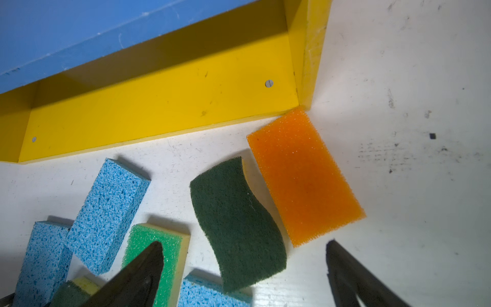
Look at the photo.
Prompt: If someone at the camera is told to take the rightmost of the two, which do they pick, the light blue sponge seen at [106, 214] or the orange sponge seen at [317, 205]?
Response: the orange sponge

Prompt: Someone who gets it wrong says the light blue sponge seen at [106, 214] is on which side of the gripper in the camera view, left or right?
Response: right

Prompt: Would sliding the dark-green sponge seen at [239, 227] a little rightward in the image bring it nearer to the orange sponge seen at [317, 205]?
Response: yes

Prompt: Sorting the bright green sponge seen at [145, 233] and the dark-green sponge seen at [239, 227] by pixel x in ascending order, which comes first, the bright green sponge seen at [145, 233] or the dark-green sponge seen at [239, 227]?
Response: the bright green sponge

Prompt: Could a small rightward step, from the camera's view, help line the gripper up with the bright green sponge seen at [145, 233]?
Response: no

